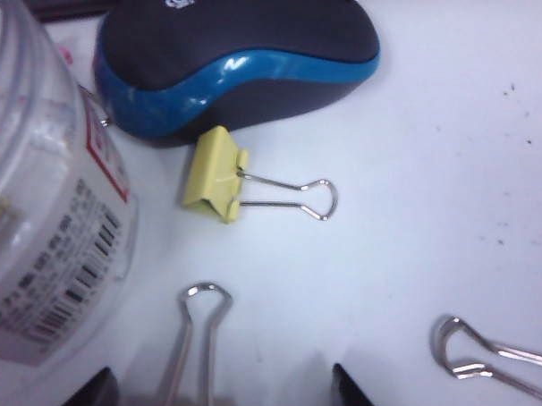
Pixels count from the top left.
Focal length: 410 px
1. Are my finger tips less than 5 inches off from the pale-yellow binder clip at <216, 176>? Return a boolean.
True
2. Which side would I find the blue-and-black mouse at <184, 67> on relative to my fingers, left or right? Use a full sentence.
With the gripper as reference, the blue-and-black mouse at <184, 67> sits to the left.
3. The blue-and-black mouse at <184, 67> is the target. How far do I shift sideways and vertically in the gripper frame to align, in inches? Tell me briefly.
It's 0.6 inches to the left and 2.2 inches up.
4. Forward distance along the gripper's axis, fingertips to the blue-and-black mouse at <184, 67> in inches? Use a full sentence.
The forward offset of the blue-and-black mouse at <184, 67> from the gripper's fingertips along the gripper's pointing direction is 2.4 inches.
